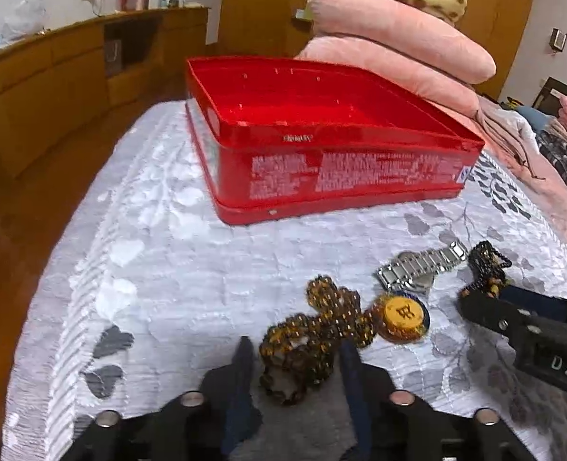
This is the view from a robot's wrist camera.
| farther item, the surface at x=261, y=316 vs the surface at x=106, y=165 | surface at x=106, y=165 |
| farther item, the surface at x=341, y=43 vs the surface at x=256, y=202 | surface at x=341, y=43 |
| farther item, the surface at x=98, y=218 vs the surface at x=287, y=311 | surface at x=98, y=218 |
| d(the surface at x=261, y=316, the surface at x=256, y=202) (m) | 0.070 |
